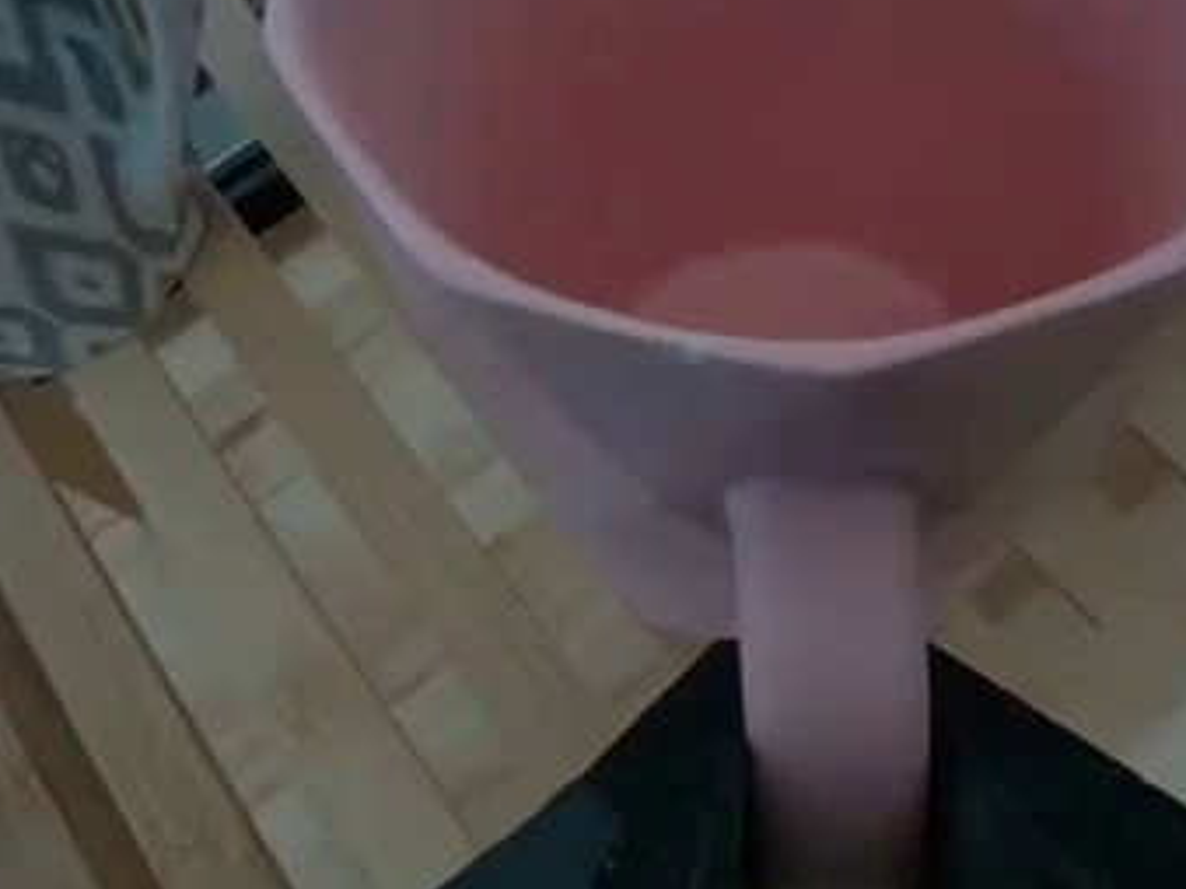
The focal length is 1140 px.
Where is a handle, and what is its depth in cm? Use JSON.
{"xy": [820, 537], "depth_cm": 8.7}
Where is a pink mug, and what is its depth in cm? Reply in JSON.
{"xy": [820, 138], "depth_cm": 14.8}
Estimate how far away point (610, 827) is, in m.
0.07
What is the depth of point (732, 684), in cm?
9.3
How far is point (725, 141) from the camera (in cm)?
14.8
